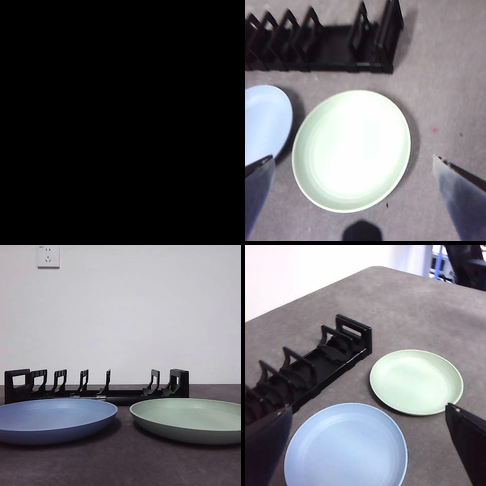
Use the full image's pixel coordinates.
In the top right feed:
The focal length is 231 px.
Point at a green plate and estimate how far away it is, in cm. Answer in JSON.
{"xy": [351, 149], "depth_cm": 38.8}
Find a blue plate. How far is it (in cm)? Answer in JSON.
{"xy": [248, 127], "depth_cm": 48.6}
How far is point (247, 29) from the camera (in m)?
0.547
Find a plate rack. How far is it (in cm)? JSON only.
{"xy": [309, 40], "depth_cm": 51.0}
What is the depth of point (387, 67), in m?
0.414
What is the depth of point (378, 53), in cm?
38.5
